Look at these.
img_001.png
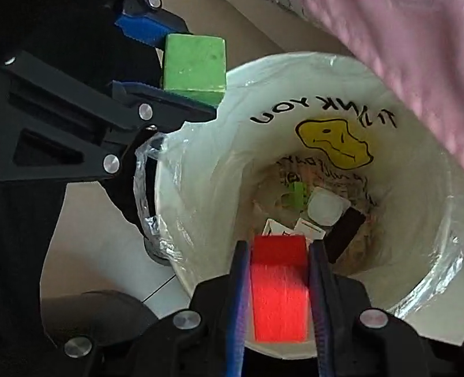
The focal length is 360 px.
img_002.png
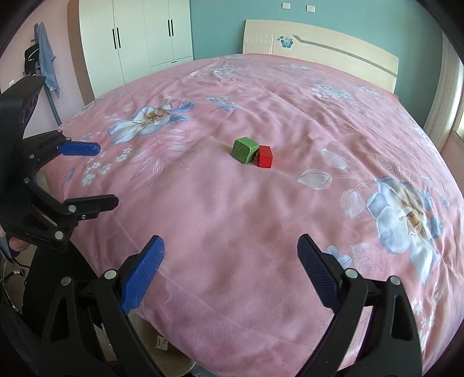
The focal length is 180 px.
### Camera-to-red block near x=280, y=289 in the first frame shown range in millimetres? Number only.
109

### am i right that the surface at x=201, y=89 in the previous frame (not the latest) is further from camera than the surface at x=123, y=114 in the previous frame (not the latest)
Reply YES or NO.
YES

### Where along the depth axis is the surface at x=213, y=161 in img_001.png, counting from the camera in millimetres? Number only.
354

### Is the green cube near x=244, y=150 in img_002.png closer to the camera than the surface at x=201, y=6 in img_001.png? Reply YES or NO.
YES

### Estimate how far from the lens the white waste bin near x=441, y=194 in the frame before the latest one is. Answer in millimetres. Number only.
240

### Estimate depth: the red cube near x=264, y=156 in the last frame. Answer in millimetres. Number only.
258

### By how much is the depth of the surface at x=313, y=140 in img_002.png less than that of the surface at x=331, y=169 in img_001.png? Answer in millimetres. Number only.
167

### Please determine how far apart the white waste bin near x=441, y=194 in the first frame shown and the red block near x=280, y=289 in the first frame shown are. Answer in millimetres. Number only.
198

